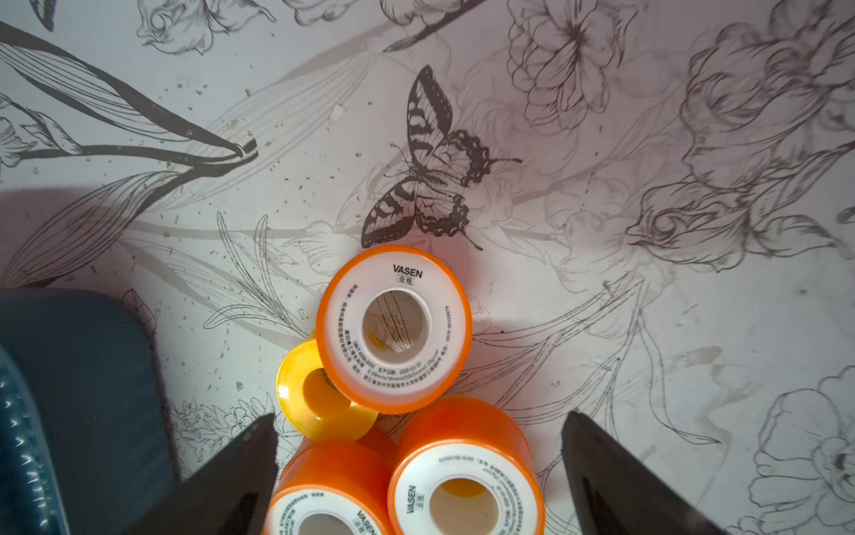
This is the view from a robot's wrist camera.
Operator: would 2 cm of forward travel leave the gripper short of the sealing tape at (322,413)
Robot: yes
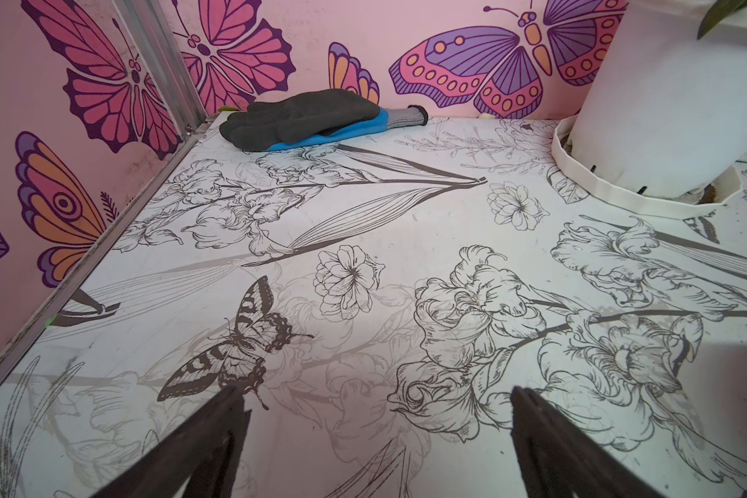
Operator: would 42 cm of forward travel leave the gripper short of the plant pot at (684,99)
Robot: no
